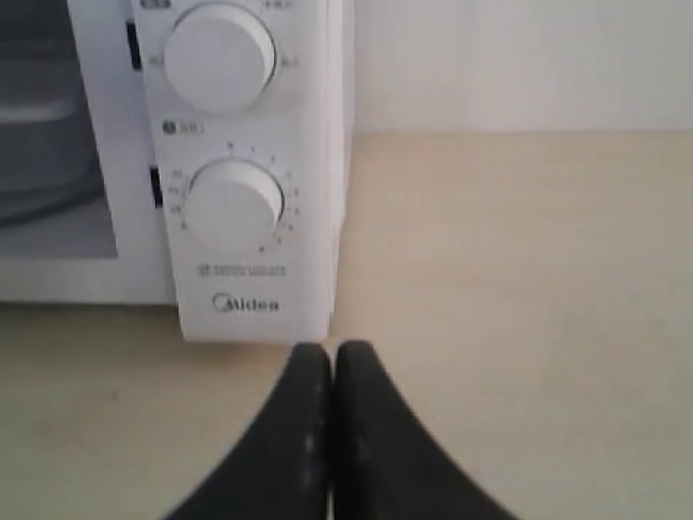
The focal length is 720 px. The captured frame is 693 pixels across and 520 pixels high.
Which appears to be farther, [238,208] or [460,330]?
[460,330]

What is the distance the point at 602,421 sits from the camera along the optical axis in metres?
0.38

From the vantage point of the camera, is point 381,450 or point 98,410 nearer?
point 381,450

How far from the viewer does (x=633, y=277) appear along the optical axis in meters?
0.49

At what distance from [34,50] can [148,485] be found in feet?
1.16

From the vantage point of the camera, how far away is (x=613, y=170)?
618mm

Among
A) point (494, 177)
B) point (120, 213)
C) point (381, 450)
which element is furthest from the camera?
point (494, 177)

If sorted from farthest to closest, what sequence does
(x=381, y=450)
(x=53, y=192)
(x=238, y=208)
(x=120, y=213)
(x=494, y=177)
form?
(x=494, y=177) > (x=53, y=192) > (x=120, y=213) > (x=238, y=208) > (x=381, y=450)

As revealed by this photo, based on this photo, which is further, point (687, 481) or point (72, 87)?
point (72, 87)

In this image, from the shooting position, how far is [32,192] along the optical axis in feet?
1.55

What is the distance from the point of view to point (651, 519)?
0.33 m

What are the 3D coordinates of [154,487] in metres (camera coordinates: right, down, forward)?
(-0.089, 0.105, 0.347)

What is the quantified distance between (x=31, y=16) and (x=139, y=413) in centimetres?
32.5

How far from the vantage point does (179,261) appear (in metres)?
0.37

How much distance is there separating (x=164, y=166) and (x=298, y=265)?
3.32 inches

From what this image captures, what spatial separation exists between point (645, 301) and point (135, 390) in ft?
1.03

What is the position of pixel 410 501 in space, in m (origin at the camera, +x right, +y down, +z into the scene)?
(0.006, 0.024, 0.075)

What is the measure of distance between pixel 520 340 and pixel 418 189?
19.4 cm

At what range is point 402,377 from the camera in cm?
40.7

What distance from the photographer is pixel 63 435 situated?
0.37 m

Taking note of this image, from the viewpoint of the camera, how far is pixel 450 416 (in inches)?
15.05

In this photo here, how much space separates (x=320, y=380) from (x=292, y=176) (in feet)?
0.81

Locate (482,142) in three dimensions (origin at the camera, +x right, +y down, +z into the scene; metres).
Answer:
(0.127, -0.109, 0.668)
